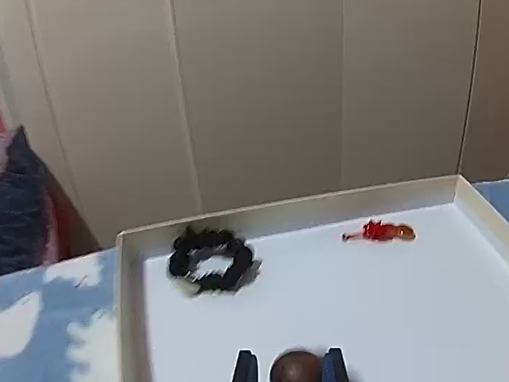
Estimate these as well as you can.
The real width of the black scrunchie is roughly 69 mm.
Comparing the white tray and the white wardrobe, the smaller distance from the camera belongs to the white tray.
